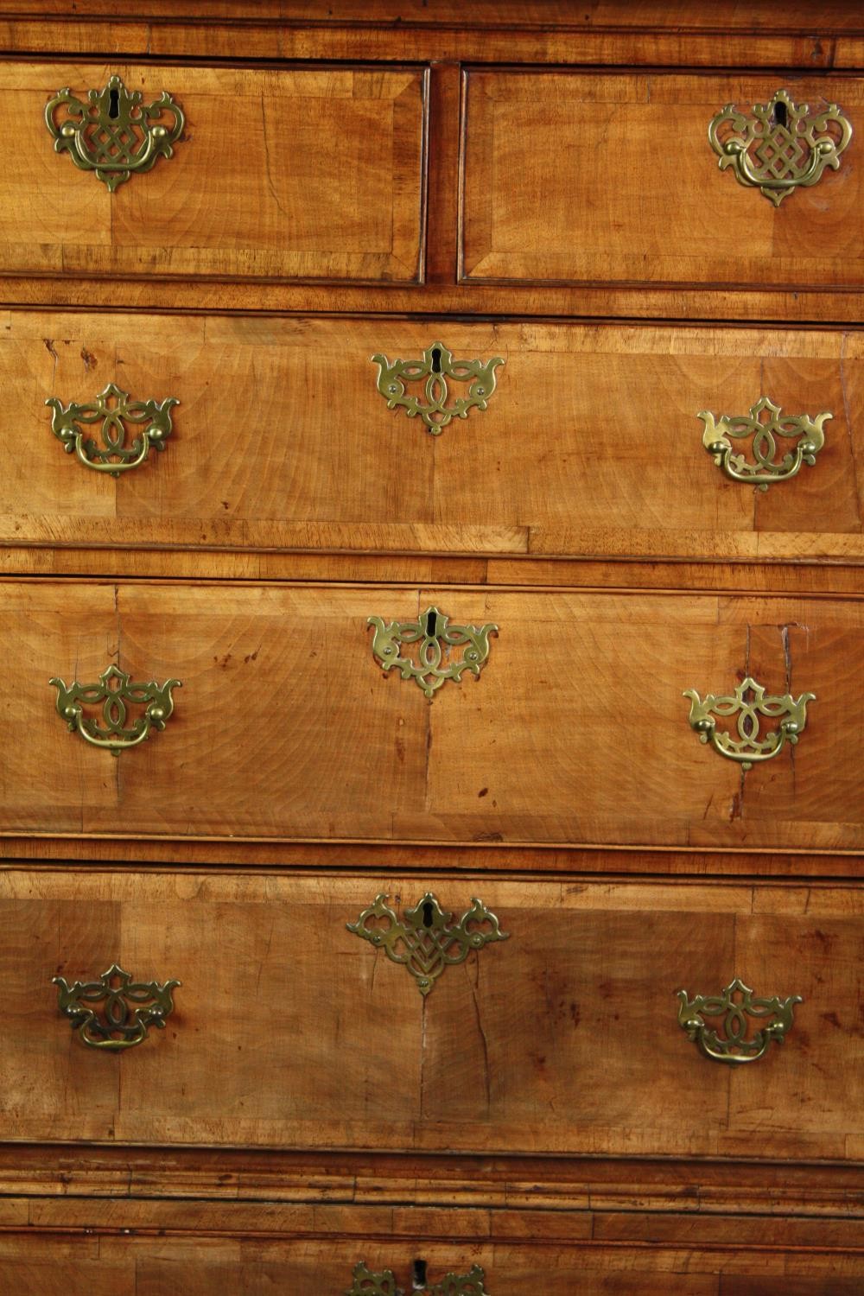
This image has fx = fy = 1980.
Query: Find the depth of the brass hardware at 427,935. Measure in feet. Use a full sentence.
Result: Relative to the camera, the brass hardware at 427,935 sits at a depth of 5.0 feet.
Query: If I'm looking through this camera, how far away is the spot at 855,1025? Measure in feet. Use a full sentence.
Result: As far as I can tell, the spot at 855,1025 is 5.0 feet from the camera.
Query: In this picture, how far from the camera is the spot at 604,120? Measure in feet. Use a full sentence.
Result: Relative to the camera, the spot at 604,120 sits at a depth of 4.9 feet.
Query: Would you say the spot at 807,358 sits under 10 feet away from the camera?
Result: Yep
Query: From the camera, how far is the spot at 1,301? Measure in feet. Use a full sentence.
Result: The estimated depth of the spot at 1,301 from the camera is 4.9 feet.
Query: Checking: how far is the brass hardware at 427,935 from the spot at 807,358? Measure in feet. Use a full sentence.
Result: As the crow flies, the brass hardware at 427,935 to the spot at 807,358 is 1.7 feet.
